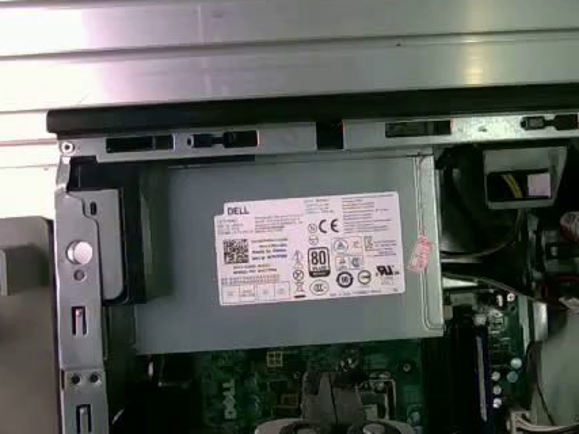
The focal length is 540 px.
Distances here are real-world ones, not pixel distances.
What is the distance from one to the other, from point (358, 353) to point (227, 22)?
249mm

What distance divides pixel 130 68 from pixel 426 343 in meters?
0.281

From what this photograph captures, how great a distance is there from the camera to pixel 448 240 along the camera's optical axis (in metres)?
0.379

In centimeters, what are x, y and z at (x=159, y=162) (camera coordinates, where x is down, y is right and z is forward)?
(-2.2, -5.3, 21.7)

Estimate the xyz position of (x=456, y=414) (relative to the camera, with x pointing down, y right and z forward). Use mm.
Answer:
(132, 112, 366)

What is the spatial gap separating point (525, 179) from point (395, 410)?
0.204 meters

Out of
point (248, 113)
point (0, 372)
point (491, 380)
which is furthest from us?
point (0, 372)

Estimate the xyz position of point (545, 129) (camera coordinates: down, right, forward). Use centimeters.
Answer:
(-3.6, 10.5, 21.6)

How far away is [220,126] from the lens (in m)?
0.214

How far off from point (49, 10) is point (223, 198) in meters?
0.251

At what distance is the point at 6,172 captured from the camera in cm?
37.8

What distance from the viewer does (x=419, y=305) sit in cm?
22.7

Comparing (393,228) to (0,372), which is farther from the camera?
(0,372)

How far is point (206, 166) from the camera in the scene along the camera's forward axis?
223 mm

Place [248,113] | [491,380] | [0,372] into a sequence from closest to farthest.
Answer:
[248,113] < [491,380] < [0,372]

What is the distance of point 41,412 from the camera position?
0.379m

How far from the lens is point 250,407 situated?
1.212ft

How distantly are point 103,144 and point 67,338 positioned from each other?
77 mm

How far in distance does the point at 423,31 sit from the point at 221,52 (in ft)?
0.479

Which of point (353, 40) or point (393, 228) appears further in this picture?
point (353, 40)

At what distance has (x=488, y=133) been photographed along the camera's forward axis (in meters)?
0.215

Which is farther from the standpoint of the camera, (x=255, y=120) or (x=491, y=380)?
(x=491, y=380)

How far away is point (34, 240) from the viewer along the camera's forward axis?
376 mm
